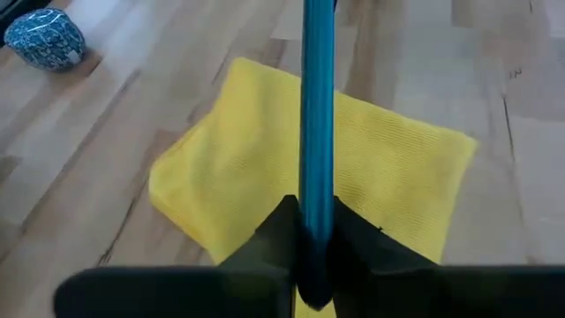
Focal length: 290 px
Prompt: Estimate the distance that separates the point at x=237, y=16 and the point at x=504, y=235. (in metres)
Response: Approximately 0.337 m.

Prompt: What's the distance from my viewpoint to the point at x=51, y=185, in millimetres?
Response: Roughly 242 mm from the viewpoint.

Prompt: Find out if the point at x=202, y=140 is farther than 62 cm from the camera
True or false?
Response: False.

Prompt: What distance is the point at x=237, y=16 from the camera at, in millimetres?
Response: Around 339 mm.

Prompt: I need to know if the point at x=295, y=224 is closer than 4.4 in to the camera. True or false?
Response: True.

